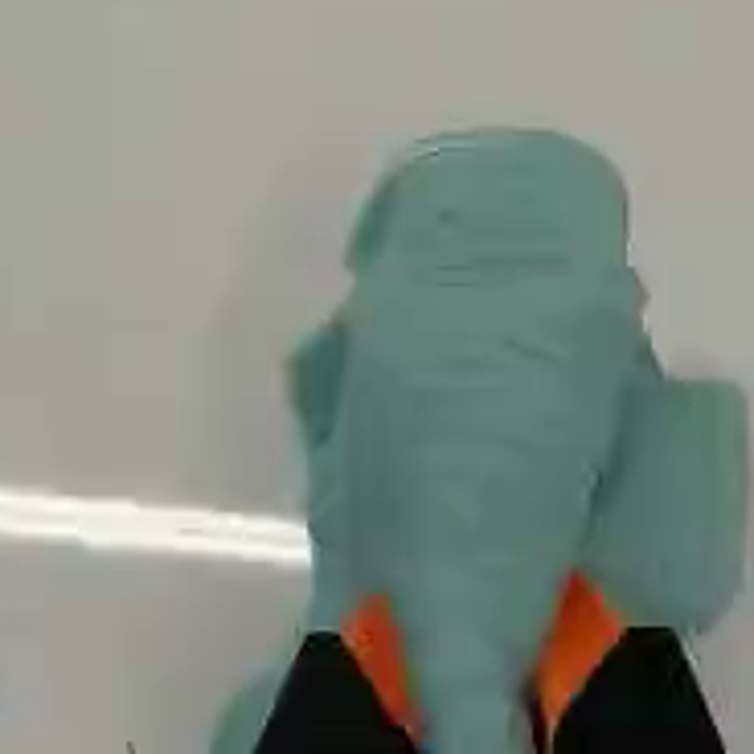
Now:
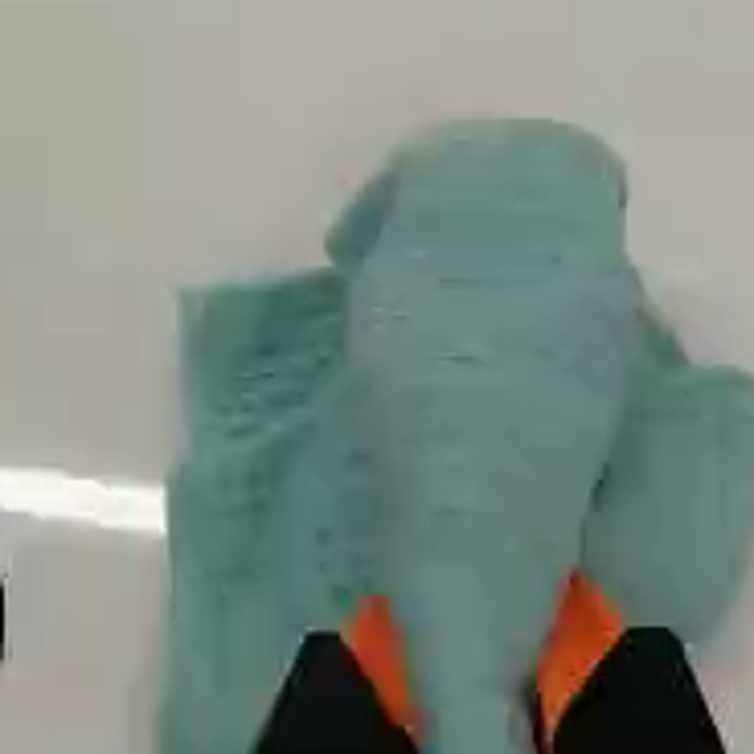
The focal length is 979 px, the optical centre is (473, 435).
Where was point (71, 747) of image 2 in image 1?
out of view
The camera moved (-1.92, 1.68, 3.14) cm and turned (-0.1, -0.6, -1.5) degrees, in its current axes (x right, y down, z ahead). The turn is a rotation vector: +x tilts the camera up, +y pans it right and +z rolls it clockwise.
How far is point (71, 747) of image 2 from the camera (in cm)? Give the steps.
In image 1: out of view, so can't triangulate
Estimated depth ≈ 22.9 cm
